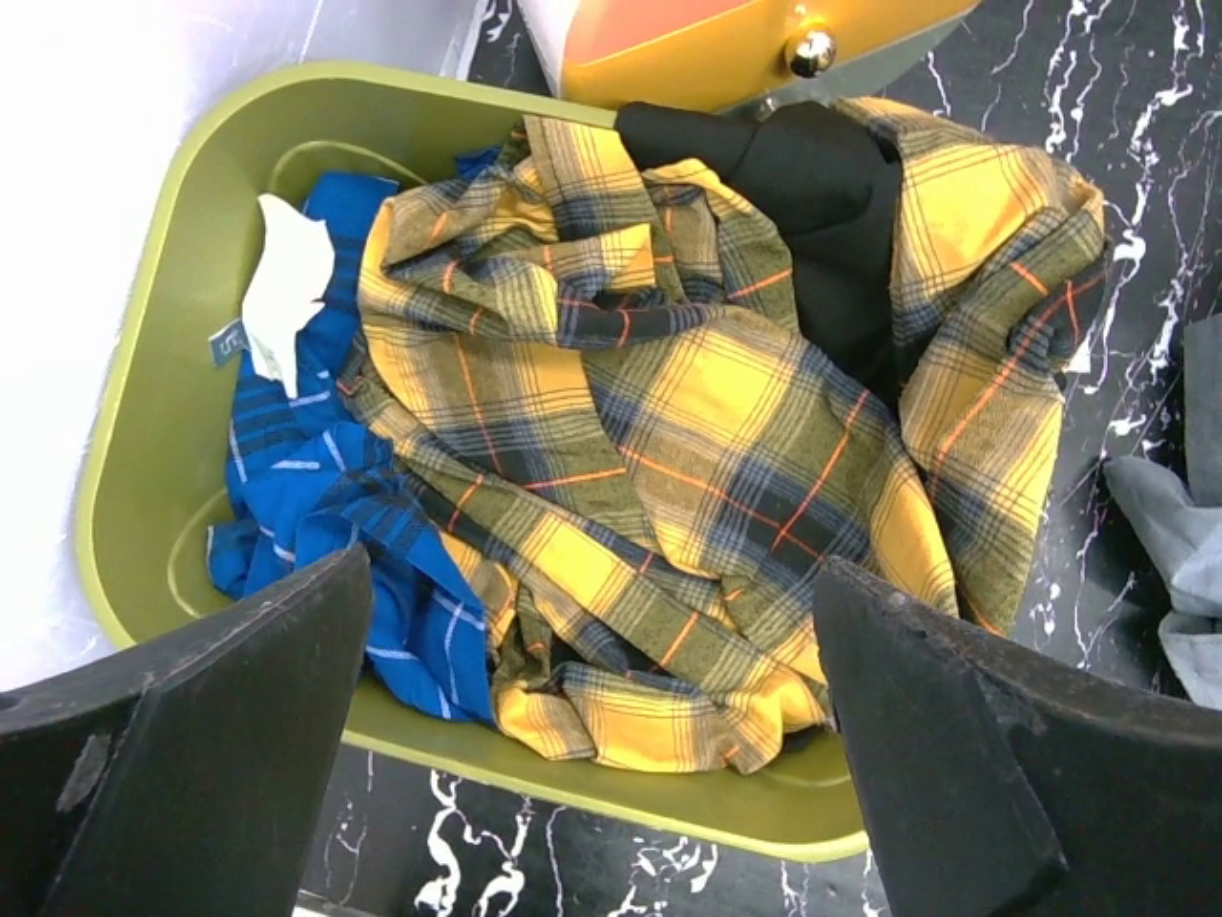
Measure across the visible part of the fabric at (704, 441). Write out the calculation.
Physical size: about 29.7 cm
Edge pixels: (399, 457), (1059, 423)
Size in pixels = sqrt((1059 - 399)^2 + (457 - 423)^2) = 661 px
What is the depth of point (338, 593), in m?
0.129
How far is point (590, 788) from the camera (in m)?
0.311
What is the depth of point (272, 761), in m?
0.105
